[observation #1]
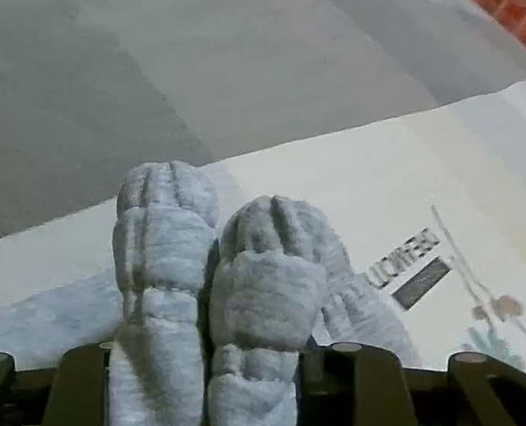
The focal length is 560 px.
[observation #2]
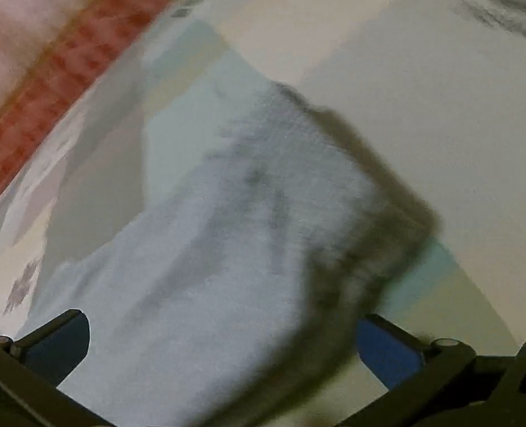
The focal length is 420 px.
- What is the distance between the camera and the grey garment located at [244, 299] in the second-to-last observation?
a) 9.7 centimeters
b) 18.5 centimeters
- a
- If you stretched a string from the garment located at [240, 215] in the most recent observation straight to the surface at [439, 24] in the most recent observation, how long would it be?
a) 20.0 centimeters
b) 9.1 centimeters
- a
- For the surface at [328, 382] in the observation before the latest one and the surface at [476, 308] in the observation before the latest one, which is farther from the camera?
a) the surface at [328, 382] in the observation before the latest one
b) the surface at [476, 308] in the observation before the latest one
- b
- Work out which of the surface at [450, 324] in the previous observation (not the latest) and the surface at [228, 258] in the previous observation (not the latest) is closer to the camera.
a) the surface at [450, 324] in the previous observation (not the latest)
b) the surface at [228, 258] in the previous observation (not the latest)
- b
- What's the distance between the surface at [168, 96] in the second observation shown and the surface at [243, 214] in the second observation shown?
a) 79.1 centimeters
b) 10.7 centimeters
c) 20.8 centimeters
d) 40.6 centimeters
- d
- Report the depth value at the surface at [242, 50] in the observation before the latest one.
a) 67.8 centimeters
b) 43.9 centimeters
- b
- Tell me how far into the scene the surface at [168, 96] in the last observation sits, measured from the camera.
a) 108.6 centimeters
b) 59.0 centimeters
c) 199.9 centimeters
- b
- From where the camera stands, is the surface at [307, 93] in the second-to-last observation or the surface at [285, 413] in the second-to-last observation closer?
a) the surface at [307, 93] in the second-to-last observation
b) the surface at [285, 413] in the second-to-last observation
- b
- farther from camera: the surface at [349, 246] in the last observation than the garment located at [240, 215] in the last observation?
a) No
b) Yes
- a
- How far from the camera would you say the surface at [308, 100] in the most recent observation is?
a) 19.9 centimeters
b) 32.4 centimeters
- b
